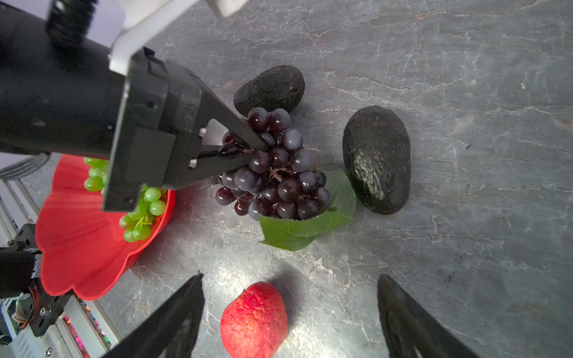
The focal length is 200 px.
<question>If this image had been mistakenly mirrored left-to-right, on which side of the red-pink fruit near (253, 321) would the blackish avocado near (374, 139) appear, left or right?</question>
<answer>left</answer>
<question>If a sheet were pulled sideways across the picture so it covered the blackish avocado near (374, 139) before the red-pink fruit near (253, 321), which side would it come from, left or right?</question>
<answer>right</answer>
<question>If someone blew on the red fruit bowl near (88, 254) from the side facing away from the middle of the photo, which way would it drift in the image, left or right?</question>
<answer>right</answer>
